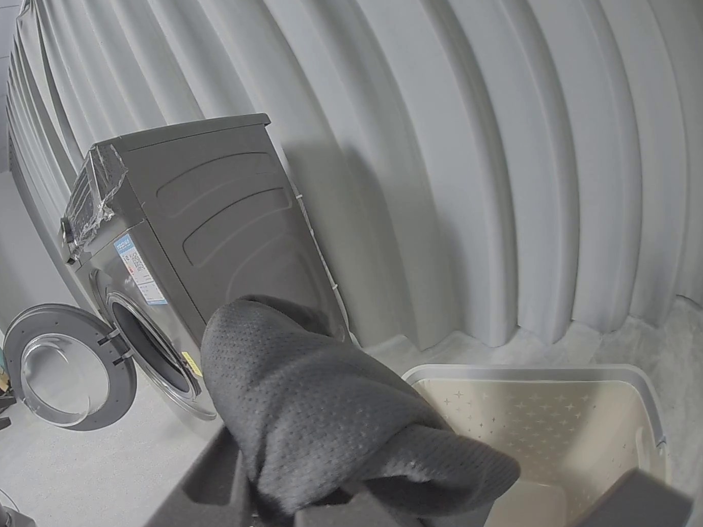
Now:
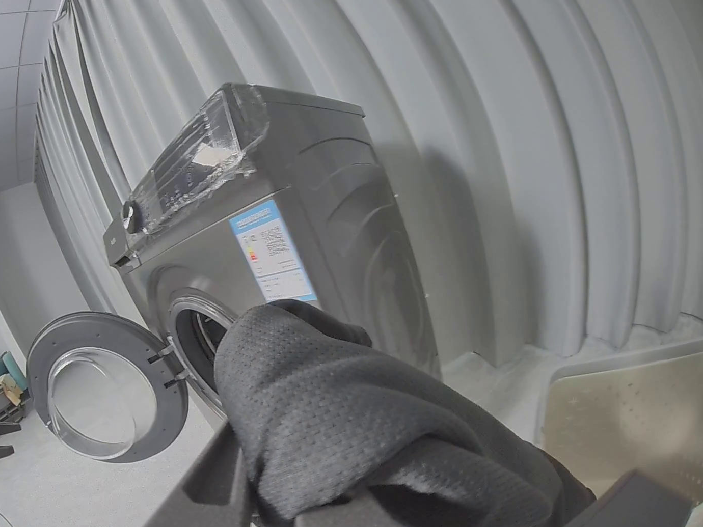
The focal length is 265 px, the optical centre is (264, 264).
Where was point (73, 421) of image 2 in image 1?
[43, 396]
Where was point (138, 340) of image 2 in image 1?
[89, 326]
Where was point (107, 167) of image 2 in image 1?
[71, 160]
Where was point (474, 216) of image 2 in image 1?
[387, 211]
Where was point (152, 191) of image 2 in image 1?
[74, 212]
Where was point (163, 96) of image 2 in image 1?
[115, 94]
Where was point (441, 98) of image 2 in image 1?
[352, 97]
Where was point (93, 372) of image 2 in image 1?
[56, 355]
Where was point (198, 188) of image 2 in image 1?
[92, 219]
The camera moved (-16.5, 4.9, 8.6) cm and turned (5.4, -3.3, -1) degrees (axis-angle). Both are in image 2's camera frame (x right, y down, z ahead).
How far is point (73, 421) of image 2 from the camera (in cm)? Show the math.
Same point in image 1: (43, 396)
Lens distortion: too large to triangulate
Estimated depth ≈ 56.4 cm
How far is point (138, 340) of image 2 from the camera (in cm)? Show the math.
Same point in image 1: (89, 326)
Lens distortion: too large to triangulate
Estimated depth ≈ 59.0 cm
